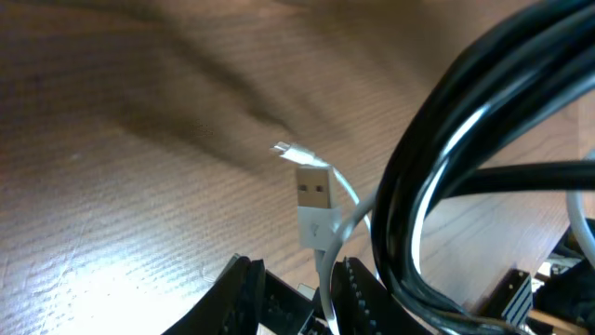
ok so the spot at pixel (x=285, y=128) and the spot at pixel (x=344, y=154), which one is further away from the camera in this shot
The spot at pixel (x=344, y=154)
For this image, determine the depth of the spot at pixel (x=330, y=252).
10.3 cm
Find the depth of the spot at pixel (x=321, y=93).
22.0 cm
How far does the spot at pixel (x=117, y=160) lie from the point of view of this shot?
14.8 cm
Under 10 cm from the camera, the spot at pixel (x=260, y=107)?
No
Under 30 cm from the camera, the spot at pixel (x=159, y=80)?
Yes
